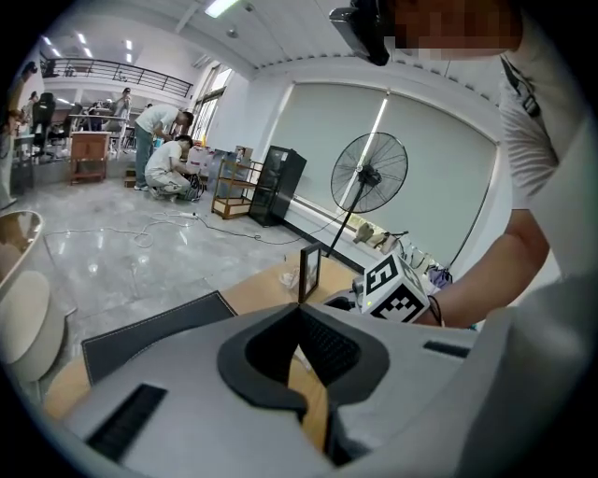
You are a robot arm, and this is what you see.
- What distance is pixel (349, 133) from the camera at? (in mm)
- Approximately 1710 millimeters
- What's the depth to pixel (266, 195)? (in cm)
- Approximately 181.8 centimeters
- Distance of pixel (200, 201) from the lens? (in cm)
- Approximately 182.0 centimeters
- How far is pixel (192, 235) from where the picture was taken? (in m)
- Approximately 1.109 meters
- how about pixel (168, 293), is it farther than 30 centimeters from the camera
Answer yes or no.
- Yes
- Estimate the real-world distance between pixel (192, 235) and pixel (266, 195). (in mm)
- Approximately 1043 millimeters
